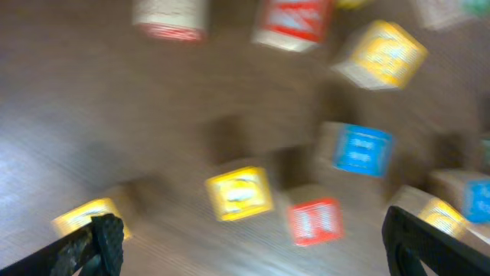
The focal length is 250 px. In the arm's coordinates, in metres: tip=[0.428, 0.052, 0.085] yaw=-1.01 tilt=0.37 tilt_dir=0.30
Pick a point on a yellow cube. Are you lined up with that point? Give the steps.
Yellow cube: pixel (239, 191)
Spot straight below the gripper: (232, 178)
Error right in the picture ≈ 0.005 m
Error up in the picture ≈ -0.009 m
Picture right, in the arm's axes = (cos(yaw), sin(yaw)) = (cos(-1.01), sin(-1.01)) = (0.532, -0.847)
Picture up, in the arm's axes = (-sin(yaw), cos(yaw)) = (0.847, 0.532)
Move = error right · picture right + error up · picture up = 0.005 · (0.532, -0.847) + (-0.009) · (0.847, 0.532) = (-0.005, -0.009) m
Target = tip + move = (0.428, 0.052) + (-0.005, -0.009) = (0.423, 0.043) m
Distance to move = √((-0.005)² + (-0.009)²) = 0.010 m
Lined up (within 0.02 m)? 0.010 < 0.02, so yes
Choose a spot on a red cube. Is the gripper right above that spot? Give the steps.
Red cube: pixel (314, 221)
Spot straight below the gripper: (232, 178)
Error right in the picture ≈ 0.057 m
Error up in the picture ≈ -0.030 m
Picture right, in the arm's axes = (cos(yaw), sin(yaw)) = (cos(-1.01), sin(-1.01)) = (0.532, -0.847)
Picture up, in the arm's axes = (-sin(yaw), cos(yaw)) = (0.847, 0.532)
Move = error right · picture right + error up · picture up = 0.057 · (0.532, -0.847) + (-0.030) · (0.847, 0.532) = (0.005, -0.064) m
Target = tip + move = (0.428, 0.052) + (0.005, -0.064) = (0.433, -0.012) m
Distance to move = √(0.005² + (-0.064)²) = 0.064 m
Lined up (within 0.02 m)? 0.064 ≥ 0.02, so no
